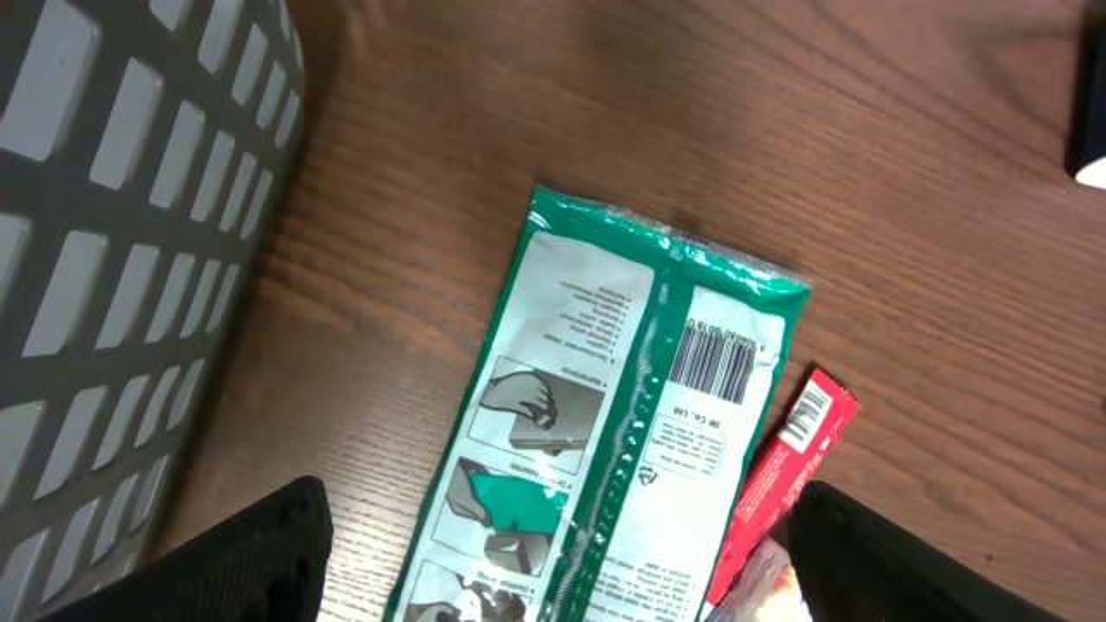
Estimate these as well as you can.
> Give three numbers, x, y, z, in millimetres: the position of the barcode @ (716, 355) relative to the camera, with axes x right, y down, z forward.
(73, 20, 259)
> position of the green packet wrt camera, x right, y down, z forward, units millimetres?
(11, 83, 248)
